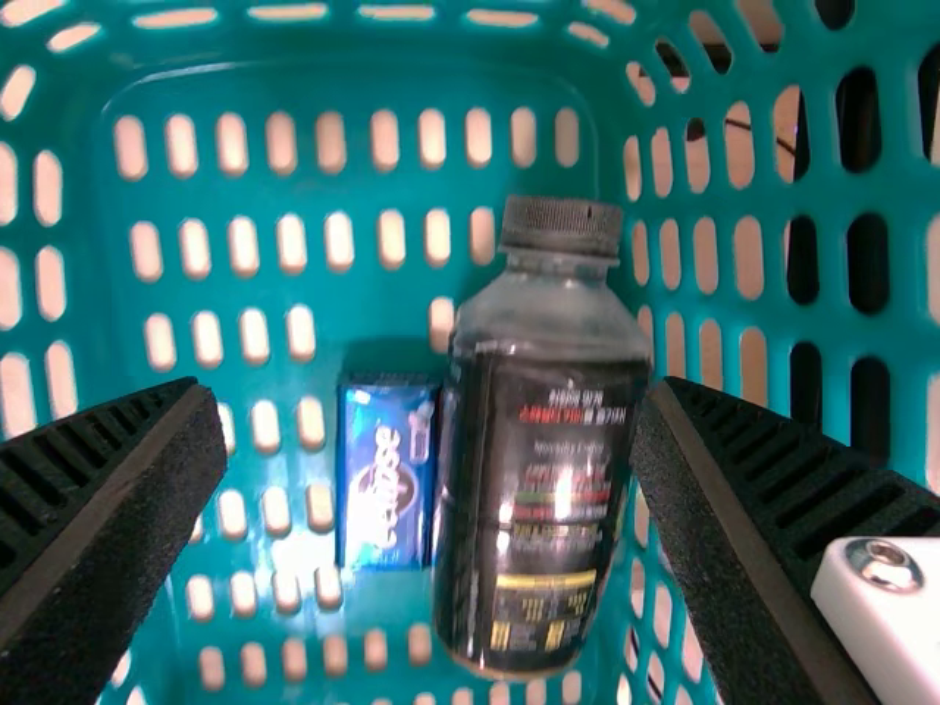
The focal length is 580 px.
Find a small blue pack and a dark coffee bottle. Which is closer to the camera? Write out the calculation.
Small blue pack: at (388, 475), depth ≈ 21.8 cm
Dark coffee bottle: at (539, 485), depth ≈ 17.9 cm
Compare the depths: 17.9 < 21.8
Closer: dark coffee bottle
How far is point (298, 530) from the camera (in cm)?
24.3
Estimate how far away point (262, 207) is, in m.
0.216
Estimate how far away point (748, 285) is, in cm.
15.9
